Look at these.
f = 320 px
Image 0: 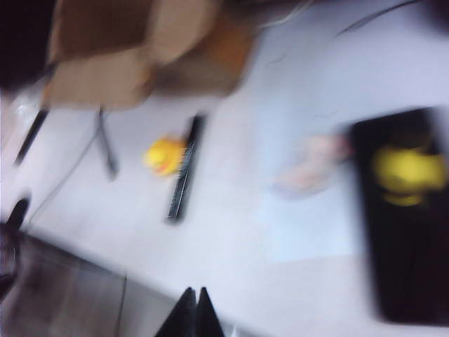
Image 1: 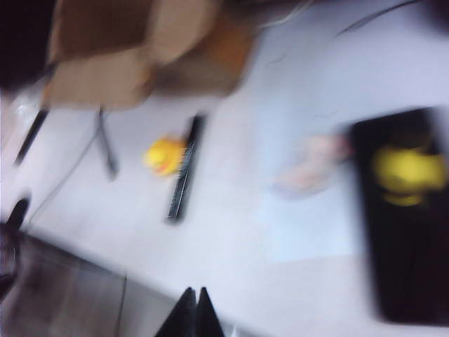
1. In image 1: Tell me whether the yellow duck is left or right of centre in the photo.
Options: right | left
right
